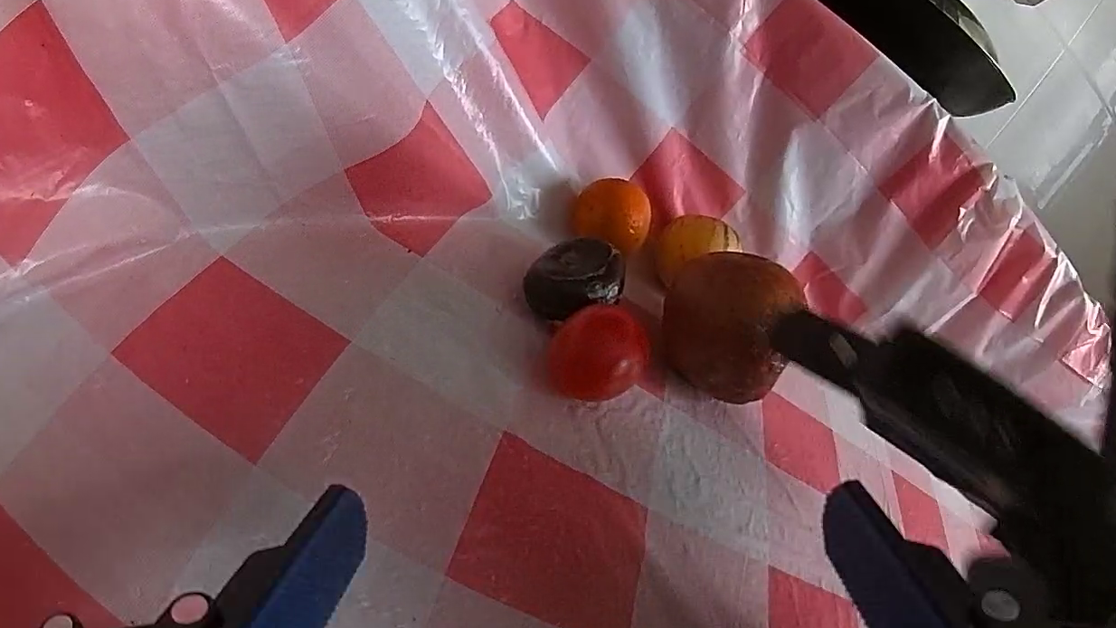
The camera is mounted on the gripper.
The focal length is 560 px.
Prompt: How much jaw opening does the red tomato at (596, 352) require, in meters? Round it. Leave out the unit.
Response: 0.04

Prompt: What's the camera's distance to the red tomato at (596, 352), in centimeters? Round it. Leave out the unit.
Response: 19

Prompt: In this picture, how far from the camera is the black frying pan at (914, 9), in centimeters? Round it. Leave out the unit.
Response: 38

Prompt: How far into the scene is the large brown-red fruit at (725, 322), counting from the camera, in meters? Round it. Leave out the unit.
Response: 0.22

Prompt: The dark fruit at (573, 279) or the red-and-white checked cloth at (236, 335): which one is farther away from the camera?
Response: dark fruit

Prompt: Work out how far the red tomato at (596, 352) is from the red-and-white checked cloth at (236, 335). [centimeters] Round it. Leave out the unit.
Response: 12

